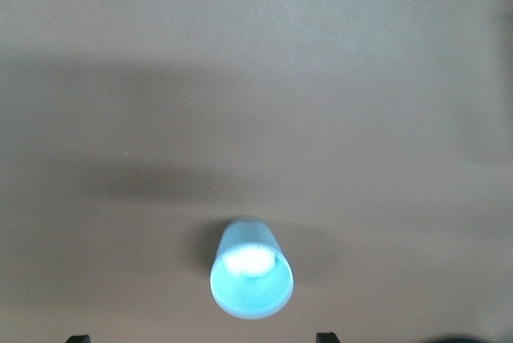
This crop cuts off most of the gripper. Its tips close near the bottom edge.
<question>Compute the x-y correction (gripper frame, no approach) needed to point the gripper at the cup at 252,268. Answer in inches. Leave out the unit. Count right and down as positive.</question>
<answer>(1.4, 1.6)</answer>
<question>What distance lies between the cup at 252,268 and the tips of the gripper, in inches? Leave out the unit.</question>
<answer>9.6</answer>
